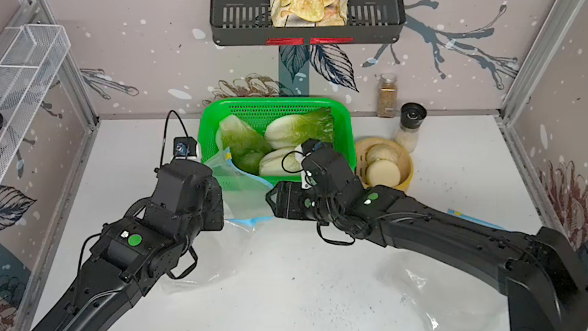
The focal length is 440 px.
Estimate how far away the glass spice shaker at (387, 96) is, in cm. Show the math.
Edges: (387, 74), (387, 119)
Actual span: about 12.2 cm
Apparent span = 119 - 74 = 45 px
Distance = focal length * actual span / apparent span = 440 * 12.2 / 45 = 119.3 cm
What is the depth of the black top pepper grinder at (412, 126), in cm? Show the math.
Edges: (409, 151), (414, 101)
Actual span: about 12.6 cm
Apparent span = sqrt((414 - 409)^2 + (151 - 101)^2) = 50 px
Distance = focal length * actual span / apparent span = 440 * 12.6 / 50 = 110.9 cm
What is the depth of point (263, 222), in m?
0.79
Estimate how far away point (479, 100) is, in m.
1.25
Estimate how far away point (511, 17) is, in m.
1.08
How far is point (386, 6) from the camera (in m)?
0.96
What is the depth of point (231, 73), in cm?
119.7
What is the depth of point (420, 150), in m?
1.16
